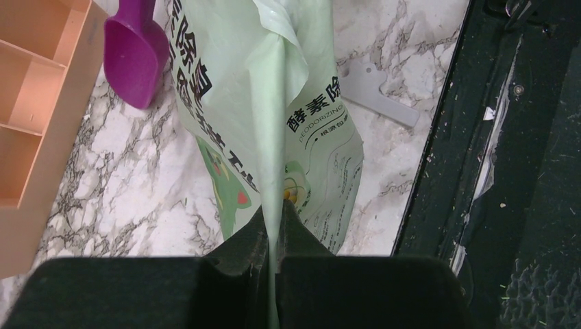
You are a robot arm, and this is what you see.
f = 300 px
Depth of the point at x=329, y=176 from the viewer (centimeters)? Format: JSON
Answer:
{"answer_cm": 20.0}
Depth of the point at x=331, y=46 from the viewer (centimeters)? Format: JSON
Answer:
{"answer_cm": 14.5}
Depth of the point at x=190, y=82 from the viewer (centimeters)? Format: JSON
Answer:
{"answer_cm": 16.3}
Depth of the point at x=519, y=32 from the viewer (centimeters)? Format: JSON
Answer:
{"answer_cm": 34.8}
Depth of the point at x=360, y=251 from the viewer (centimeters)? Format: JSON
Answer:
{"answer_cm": 33.7}
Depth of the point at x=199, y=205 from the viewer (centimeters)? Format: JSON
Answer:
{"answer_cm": 34.8}
